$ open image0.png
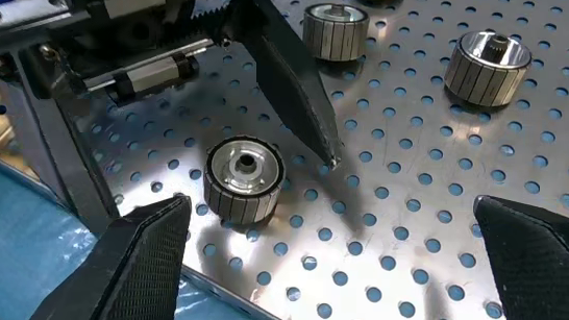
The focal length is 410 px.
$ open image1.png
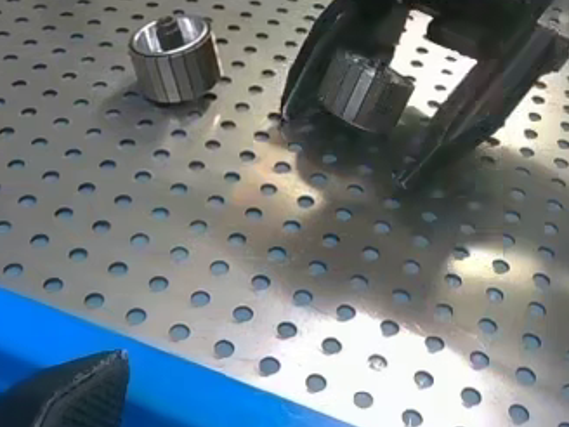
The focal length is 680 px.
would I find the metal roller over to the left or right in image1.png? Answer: left
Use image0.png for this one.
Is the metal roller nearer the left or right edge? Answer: right
